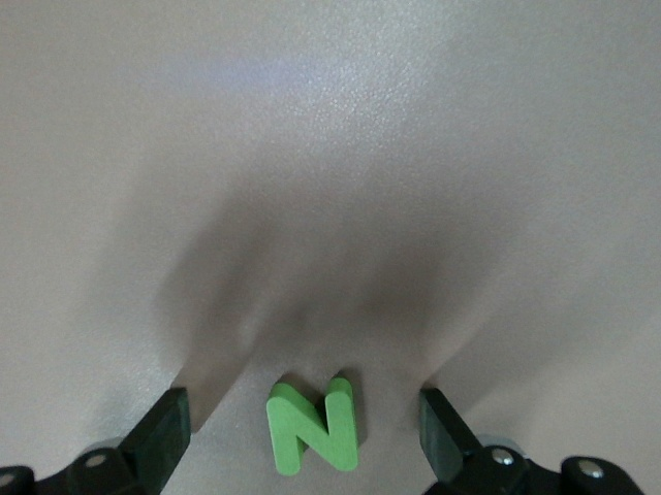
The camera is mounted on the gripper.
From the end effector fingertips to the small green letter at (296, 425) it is 3 centimeters.
